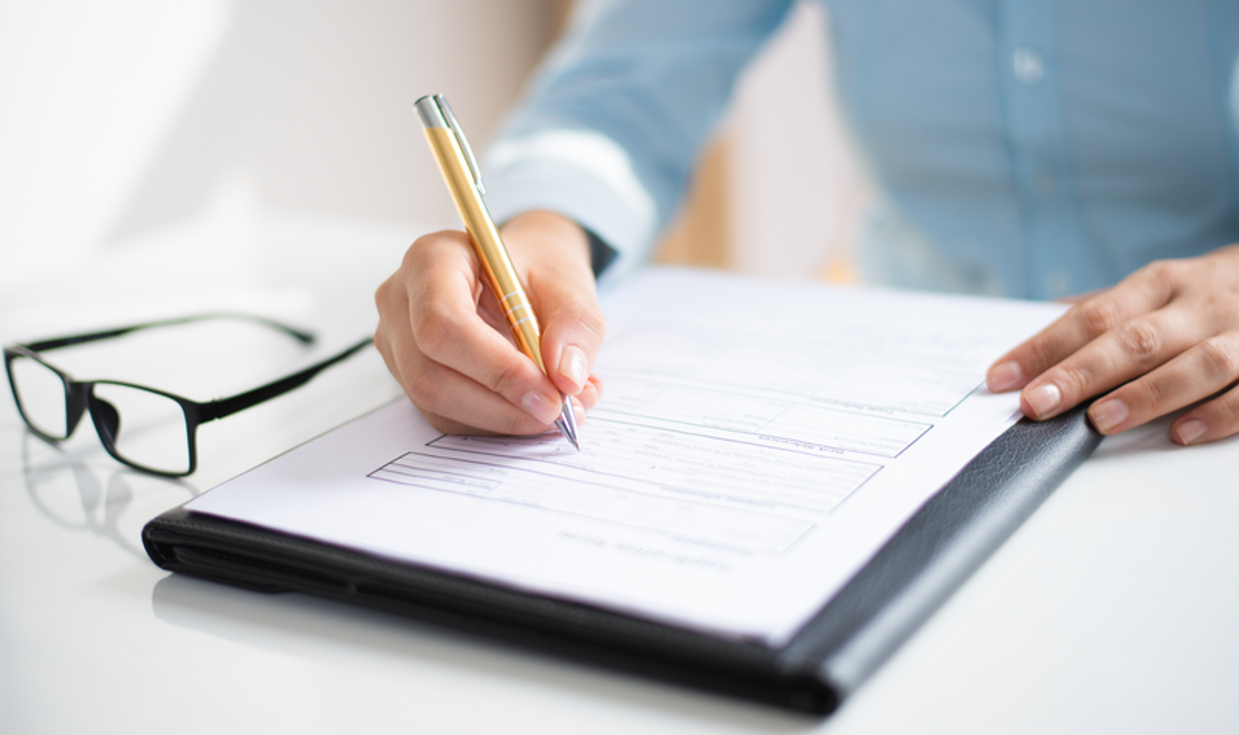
From the pen clip at 462,143 to the white form at 683,455 it is 15.4 cm.
The z-distance from the camera to the white form at 683,455 is 46.3 cm.
The distance between the lens and the pen at 485,237 is 51.5 cm.
Of the pen clip and the spot at 1214,92, the one farther from the camera is the spot at 1214,92.
The spot at 1197,183 has a depth from the camera of 72.4 cm.
Of the spot at 541,412 and the spot at 1202,22, the one in front from the camera's view is the spot at 541,412.
